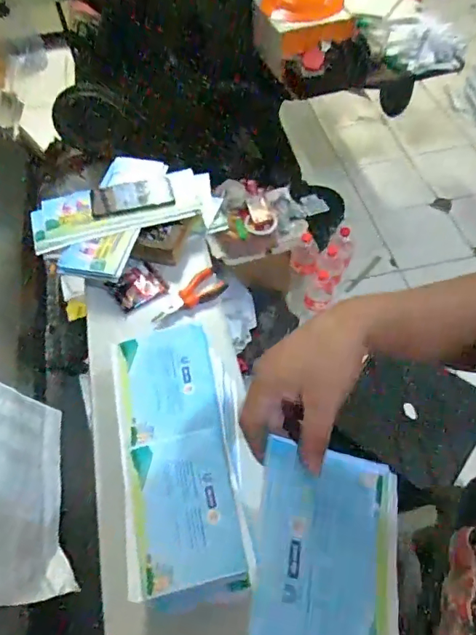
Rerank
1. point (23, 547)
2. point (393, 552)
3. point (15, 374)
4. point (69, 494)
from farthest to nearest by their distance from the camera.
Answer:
point (15, 374) → point (69, 494) → point (23, 547) → point (393, 552)

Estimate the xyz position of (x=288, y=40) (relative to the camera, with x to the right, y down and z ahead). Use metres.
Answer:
(0.138, -0.757, 1.284)

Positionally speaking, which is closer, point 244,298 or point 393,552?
point 393,552

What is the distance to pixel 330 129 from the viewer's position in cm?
215.5

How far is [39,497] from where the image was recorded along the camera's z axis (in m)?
0.723

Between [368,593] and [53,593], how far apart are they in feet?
1.550

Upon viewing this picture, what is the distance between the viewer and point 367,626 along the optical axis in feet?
1.090

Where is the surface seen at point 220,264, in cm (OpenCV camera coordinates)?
(-5.7, -16.9, 150.6)

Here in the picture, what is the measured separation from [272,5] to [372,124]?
117.8 centimetres

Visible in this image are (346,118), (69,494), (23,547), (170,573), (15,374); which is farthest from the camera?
(346,118)

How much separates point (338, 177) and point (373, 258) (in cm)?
53.7

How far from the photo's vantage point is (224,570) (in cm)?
47.1

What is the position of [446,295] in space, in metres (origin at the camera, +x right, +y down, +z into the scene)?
(0.176, -0.019, 0.396)

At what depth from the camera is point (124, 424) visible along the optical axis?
57.2 centimetres

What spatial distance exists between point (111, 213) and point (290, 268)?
27.98 inches

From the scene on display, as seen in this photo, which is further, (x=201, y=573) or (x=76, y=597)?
(x=76, y=597)

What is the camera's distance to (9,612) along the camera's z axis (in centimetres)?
57.8

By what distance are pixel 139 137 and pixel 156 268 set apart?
992mm

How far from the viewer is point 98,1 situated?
1.768 metres

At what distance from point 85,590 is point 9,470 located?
201 millimetres

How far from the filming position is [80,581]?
0.673m

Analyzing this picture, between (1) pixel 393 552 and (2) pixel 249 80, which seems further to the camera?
(2) pixel 249 80

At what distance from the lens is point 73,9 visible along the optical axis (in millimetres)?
1823
